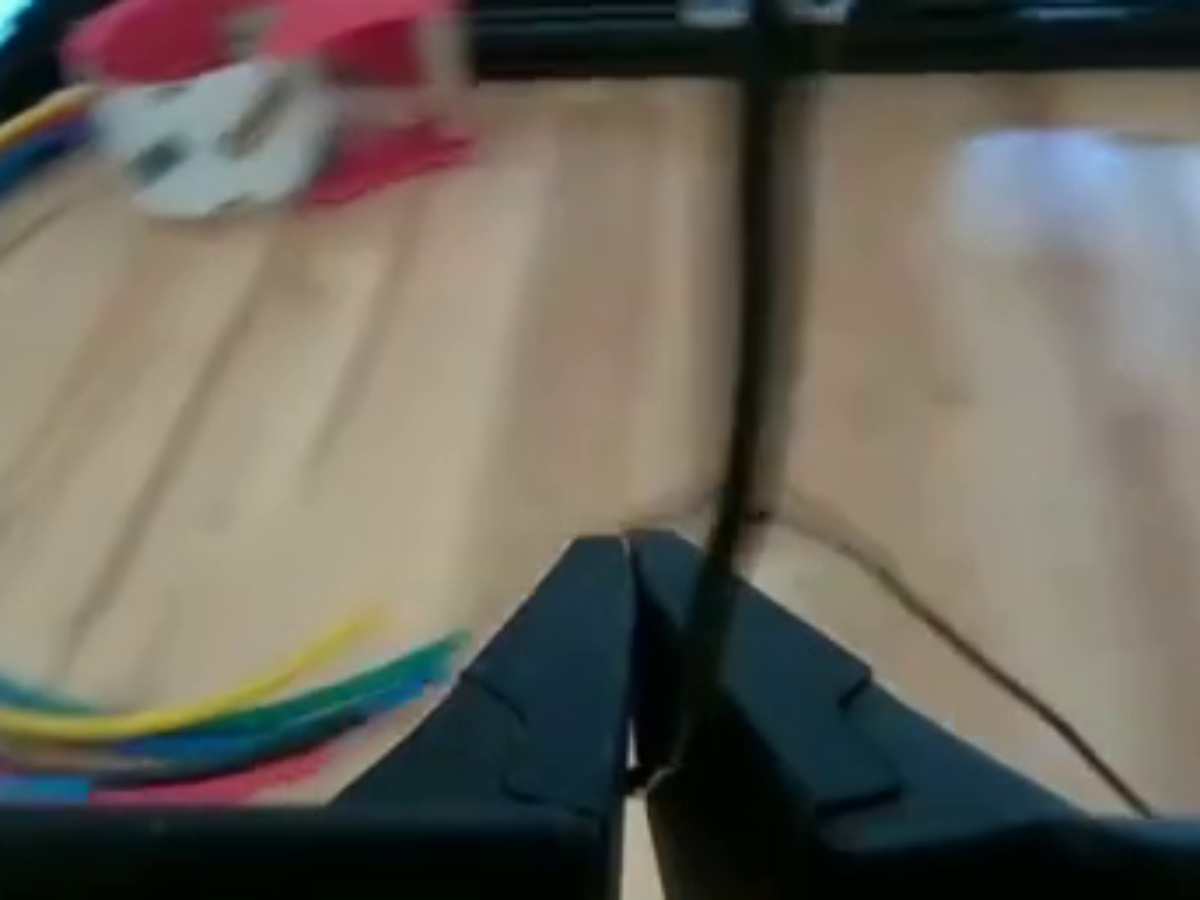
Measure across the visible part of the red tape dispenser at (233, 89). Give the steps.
Physical span ≈ 12.4 cm
Opposite edges: (96, 102), (465, 68)
Span in pixels = √((465 − 96)² + (102 − 68)²) = 371 px
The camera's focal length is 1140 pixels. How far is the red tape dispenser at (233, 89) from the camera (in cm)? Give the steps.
Depth = focal length × physical span / span in pixels = 1140 × 12.4 / 371 = 38.1 cm
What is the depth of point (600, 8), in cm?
45.0
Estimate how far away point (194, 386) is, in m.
0.337
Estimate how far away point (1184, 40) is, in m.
0.383
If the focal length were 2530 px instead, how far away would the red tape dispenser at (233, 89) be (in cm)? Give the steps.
Depth = focal length × physical span / span in pixels = 2530 × 12.4 / 371 = 84.6 cm
